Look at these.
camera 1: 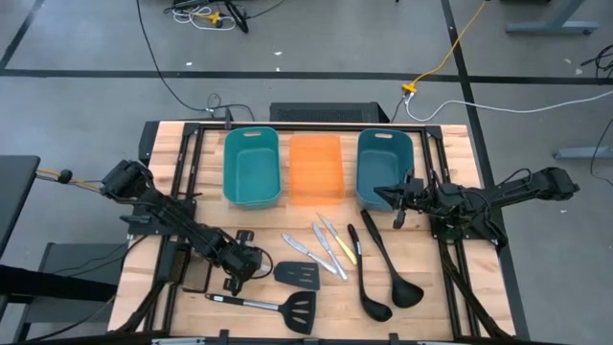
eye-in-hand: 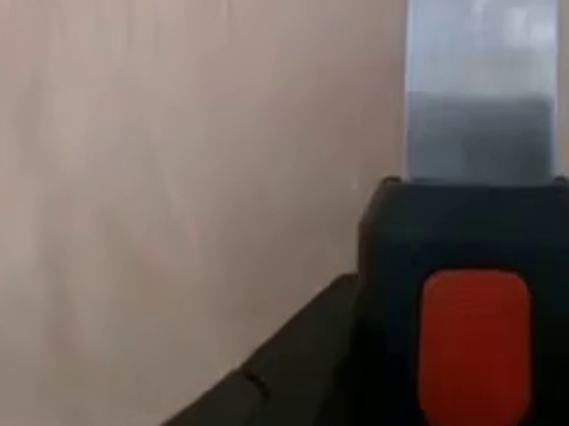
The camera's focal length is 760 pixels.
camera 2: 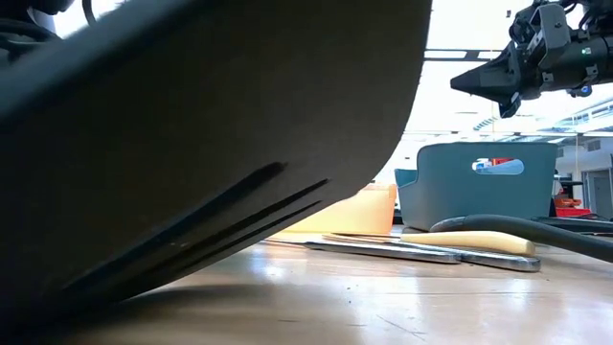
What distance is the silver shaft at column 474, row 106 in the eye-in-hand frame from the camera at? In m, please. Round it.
Approx. 0.08m

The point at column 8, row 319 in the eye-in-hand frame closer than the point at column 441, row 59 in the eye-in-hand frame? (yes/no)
No

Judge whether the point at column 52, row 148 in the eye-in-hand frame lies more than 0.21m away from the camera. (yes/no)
No

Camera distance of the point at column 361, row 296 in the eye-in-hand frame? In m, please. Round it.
Approx. 0.08m

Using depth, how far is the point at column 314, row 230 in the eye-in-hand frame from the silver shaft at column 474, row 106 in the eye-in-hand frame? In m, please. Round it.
Approx. 0.03m

